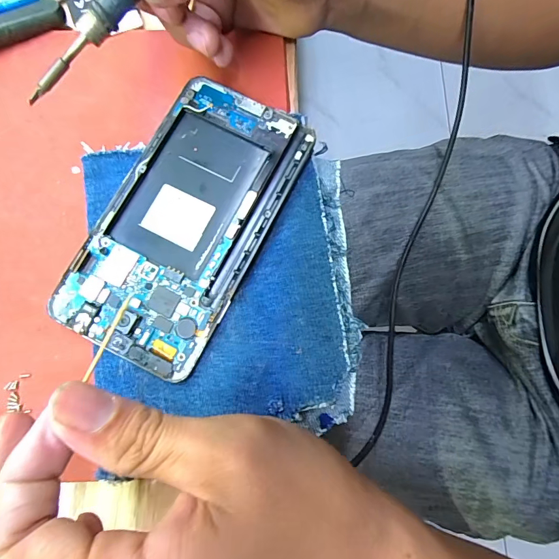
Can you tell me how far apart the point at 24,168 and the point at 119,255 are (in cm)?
8.0

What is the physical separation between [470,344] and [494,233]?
0.383 ft

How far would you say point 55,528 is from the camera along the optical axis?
10.3 cm

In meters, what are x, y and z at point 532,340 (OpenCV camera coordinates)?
(0.201, 0.048, 0.298)

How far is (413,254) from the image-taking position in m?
0.28

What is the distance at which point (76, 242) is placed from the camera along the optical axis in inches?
7.78

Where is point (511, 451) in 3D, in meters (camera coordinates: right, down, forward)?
(0.183, 0.136, 0.295)

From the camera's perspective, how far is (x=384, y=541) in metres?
0.13

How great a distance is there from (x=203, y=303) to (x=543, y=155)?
0.34m

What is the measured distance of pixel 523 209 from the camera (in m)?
0.31

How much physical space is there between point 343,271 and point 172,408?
10.7 centimetres

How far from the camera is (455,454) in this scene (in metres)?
0.29

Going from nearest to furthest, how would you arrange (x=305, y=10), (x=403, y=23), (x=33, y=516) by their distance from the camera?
1. (x=33, y=516)
2. (x=305, y=10)
3. (x=403, y=23)

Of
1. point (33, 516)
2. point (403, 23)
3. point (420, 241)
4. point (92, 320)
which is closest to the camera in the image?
point (33, 516)

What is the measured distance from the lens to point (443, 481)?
0.29 m

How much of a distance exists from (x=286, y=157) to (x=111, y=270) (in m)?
0.11

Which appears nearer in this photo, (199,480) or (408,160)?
(199,480)

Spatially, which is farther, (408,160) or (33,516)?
(408,160)

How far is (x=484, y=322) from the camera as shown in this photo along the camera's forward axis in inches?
14.02

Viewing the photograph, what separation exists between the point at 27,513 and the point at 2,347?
11.1 centimetres

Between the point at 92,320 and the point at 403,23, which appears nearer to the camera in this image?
the point at 92,320

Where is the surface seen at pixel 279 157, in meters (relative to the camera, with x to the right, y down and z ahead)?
(0.000, -0.065, 0.198)

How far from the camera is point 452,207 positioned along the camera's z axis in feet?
0.95
